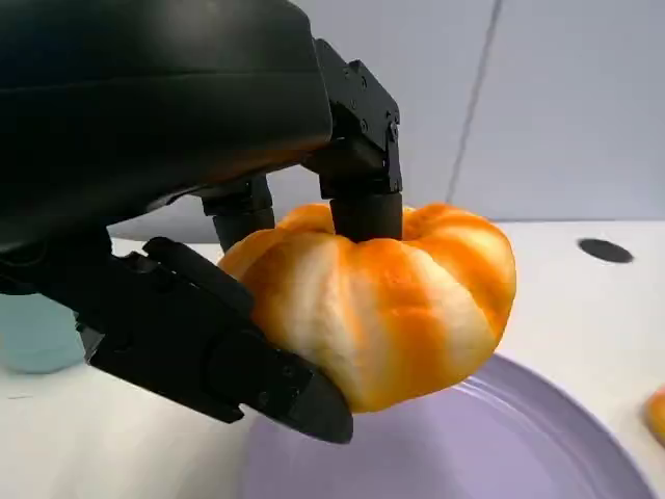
What's the distance to the point at (115, 405) from the camera position (cm)?
roughly 24.5 cm
Let me know whether the point at (603, 260) is farther from the camera than 20 cm. Answer yes or no.
yes
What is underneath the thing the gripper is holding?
A purple plate
Determine whether the plate at (498, 447) is located at a distance greater than 10 cm from the camera. Answer yes or no.
yes
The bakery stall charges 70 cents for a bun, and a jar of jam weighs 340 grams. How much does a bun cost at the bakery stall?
70 cents
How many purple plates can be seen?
Just one
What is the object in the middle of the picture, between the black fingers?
It looks like a golden-brown and cream bread roll.
